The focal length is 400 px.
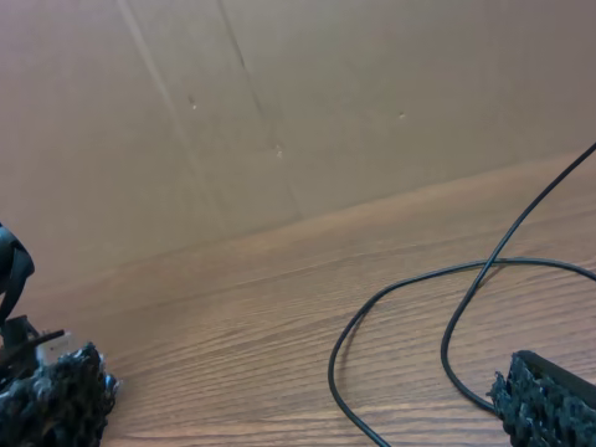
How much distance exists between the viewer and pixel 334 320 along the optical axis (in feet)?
1.347

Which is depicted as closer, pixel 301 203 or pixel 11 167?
pixel 301 203

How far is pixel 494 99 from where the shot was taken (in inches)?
21.15

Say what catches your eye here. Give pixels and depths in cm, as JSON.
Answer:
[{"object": "plain brown cardboard wall", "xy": [291, 101], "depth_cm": 59.0}]

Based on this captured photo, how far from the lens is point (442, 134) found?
570 mm

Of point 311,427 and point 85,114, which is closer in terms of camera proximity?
point 311,427

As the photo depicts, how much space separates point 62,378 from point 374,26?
0.554 meters

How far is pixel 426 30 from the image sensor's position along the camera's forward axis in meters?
0.516

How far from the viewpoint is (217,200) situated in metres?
0.685

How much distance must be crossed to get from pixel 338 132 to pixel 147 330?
381 mm

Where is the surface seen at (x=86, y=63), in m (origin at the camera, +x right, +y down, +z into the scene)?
(-0.323, -0.244, 0.622)

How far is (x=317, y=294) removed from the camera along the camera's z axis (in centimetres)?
46.2

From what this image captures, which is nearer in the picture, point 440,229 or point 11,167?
point 440,229

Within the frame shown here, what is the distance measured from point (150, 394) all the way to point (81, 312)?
0.315 metres

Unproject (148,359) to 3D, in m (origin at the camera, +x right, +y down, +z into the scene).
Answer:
(-0.171, 0.156, 0.469)

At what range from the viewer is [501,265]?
39.0 centimetres

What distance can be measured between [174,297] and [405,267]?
333 mm

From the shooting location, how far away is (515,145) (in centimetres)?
55.8
